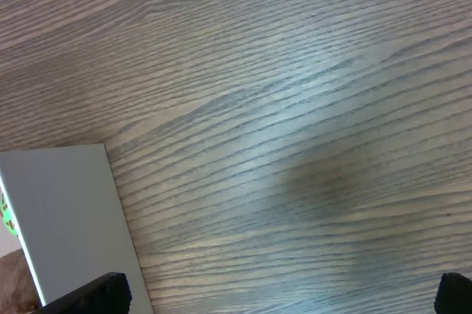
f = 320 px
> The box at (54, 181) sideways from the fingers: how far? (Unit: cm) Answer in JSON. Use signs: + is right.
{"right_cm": -15.8}
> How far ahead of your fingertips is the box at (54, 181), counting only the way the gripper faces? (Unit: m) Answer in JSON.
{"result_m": 0.130}
